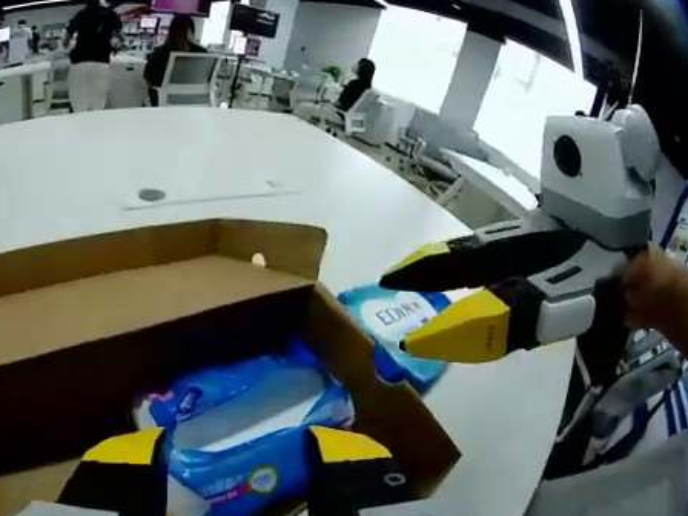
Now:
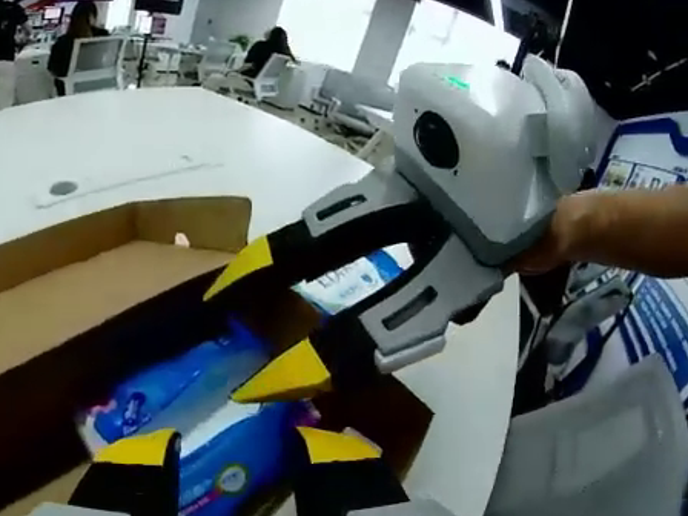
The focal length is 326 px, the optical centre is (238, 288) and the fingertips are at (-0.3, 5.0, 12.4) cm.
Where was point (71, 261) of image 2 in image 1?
[149, 263]
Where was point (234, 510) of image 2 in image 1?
[258, 509]
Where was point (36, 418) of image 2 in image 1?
[95, 392]
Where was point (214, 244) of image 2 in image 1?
[289, 268]
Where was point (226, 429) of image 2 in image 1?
[268, 434]
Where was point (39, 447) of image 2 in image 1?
[91, 419]
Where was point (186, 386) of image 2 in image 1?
[241, 389]
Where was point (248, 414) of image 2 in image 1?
[291, 425]
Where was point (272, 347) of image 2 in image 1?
[326, 369]
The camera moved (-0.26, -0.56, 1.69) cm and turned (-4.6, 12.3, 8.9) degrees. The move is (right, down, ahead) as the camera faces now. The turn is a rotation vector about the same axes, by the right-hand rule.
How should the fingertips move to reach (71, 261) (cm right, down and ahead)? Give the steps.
Match in image 1: (149, 263)
Lens distortion: too large to triangulate
Depth by eye ≈ 26.5 cm
Right of the camera ≈ -15.1 cm
Down from the camera ≈ -2.4 cm
From the fingertips = (right, down, depth) - fingertips = (-15.1, -2.4, 26.5) - (-0.3, 5.0, 12.4) = (-14.8, -7.4, 14.1) cm
If I closed now, would that point be between the fingertips? no
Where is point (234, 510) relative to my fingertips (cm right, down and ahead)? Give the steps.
Match in image 1: (258, 509)
Lens distortion: large, but it mostly cancels out here
Without the rotation = (258, 509) rotated by (4.6, -12.3, -8.9) degrees = (219, 472)
Shift in y = 472 - 510 = -38 px
Pixels from centre = 472 - 288 = 184 px
Depth = (focal length * move down - pixels from centre * move ahead) / shift = (326 * (-0.56) - 184 * 1.69) / (-38) = (-182.56 - 310.96) / (-38) = -493.52 / (-38) = 13.0 cm
Right of the camera ≈ -0.2 cm
Down from the camera ≈ 10.7 cm
From the fingertips = (right, down, depth) - fingertips = (-0.2, 10.7, 13.0) - (-0.3, 5.0, 12.4) = (0.1, 5.7, 0.6) cm
If I closed now, would that point be between the fingertips? no
